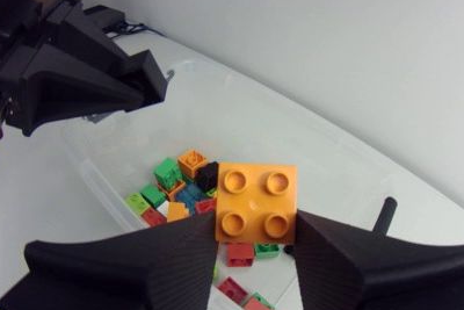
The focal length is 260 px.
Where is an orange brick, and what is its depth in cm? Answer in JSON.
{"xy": [255, 200], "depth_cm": 9.3}
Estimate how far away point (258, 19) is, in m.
0.543
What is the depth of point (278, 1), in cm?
49.0
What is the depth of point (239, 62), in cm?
64.4
